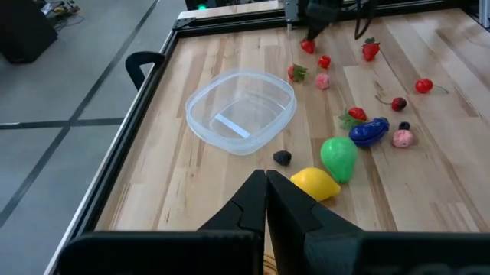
In a sideways sweep starting at the far left edge of the camera view, does the gripper line up with the black berry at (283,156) before or after its current spot?
(a) before
(b) after
b
From the camera's view, which side of the black berry, left or right, is farther from the gripper?
(a) left
(b) right
b
When listing objects in order starting from the image's right edge, does the green fruit at (339,149) come after or before the gripper?
(a) before
(b) after
a
